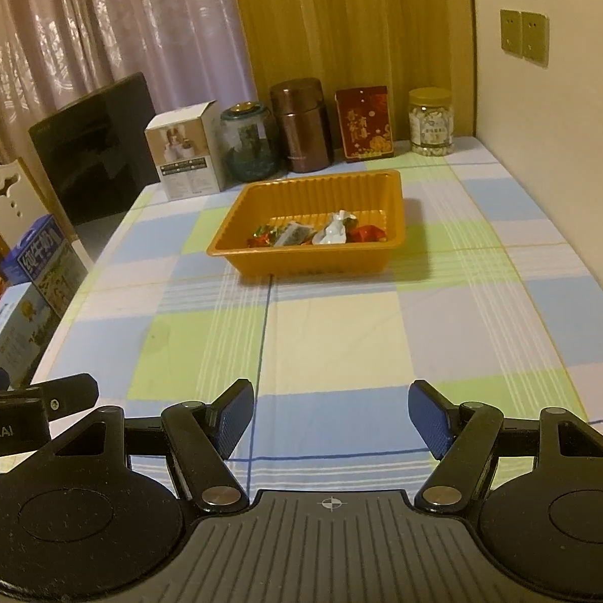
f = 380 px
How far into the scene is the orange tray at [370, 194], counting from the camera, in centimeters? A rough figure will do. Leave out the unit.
62
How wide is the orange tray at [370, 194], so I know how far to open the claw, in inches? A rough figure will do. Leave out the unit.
11
